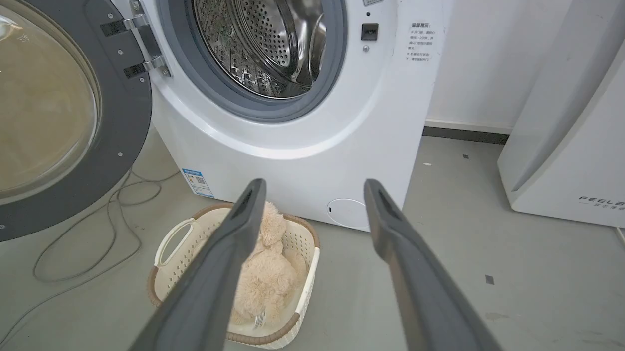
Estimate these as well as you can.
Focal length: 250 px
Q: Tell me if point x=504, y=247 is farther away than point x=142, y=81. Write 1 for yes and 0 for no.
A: 1
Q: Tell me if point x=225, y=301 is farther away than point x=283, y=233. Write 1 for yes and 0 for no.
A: 0
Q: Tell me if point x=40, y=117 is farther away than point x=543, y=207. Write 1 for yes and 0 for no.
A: 0
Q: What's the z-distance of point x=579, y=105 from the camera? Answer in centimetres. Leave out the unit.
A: 45.9
